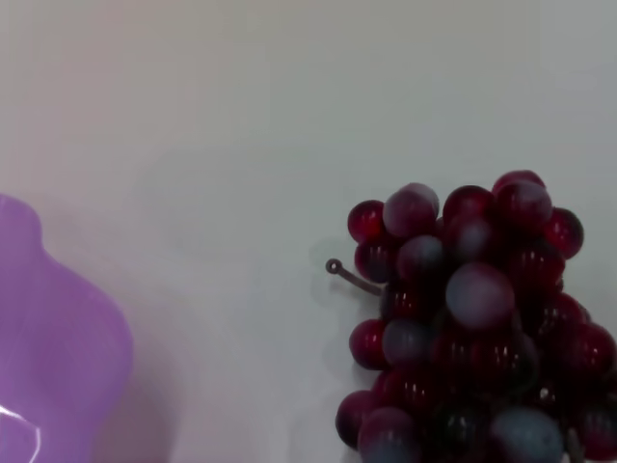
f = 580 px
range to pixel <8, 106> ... 34.2 centimeters.
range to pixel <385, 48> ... 34.9 centimeters.
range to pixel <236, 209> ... 28.5 centimeters.
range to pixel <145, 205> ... 29.1 centimeters.
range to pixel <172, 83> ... 34.4 centimeters.
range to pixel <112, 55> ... 36.3 centimeters.
